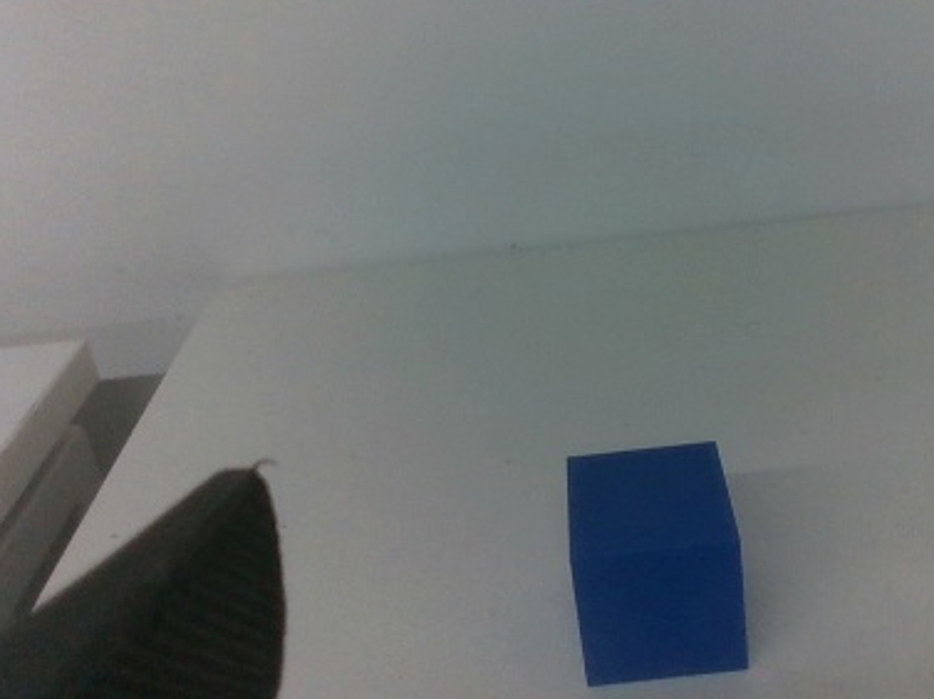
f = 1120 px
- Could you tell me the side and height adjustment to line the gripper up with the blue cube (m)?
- Right 0.015 m, then down 0.124 m
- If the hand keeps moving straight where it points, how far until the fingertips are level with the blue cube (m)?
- 0.173 m
